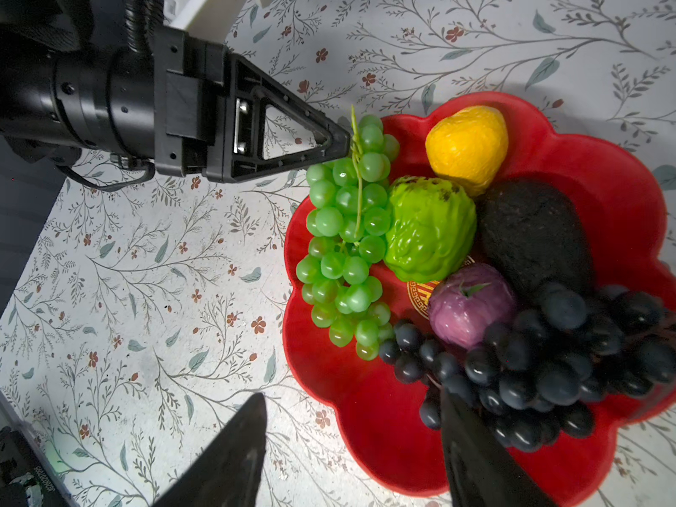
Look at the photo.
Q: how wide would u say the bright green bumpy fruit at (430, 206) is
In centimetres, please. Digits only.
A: 5.7
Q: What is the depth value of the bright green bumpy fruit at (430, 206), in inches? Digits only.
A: 7.3
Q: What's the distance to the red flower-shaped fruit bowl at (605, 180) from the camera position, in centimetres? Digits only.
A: 17.3
